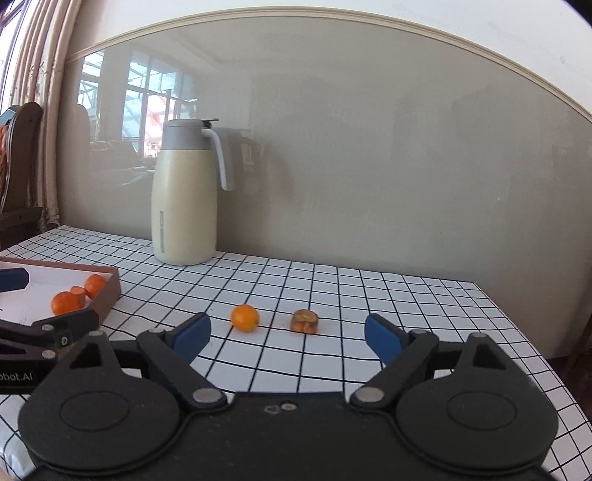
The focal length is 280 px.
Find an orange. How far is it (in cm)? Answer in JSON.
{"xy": [243, 316], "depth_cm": 32.6}
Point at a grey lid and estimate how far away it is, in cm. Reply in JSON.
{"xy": [181, 134], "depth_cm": 42.5}
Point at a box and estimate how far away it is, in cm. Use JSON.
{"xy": [52, 273], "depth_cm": 33.0}
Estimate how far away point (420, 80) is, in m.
0.449
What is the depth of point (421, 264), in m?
0.568
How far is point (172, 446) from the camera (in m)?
0.039
